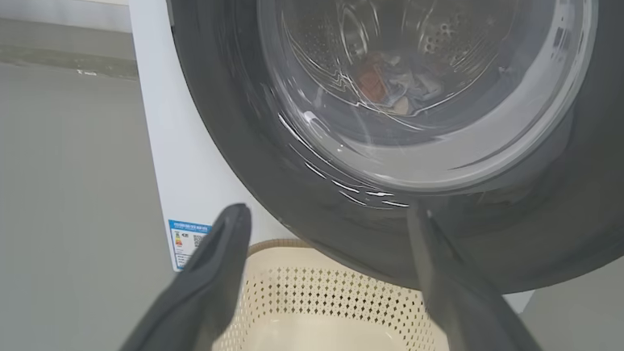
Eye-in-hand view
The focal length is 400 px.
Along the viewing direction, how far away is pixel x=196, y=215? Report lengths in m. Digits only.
0.566
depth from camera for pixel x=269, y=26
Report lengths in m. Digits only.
0.409
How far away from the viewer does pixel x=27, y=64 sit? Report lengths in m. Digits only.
1.153
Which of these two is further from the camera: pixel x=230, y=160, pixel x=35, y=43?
pixel x=35, y=43
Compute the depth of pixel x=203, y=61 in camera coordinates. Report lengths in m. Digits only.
0.403
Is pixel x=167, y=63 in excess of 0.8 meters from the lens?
No
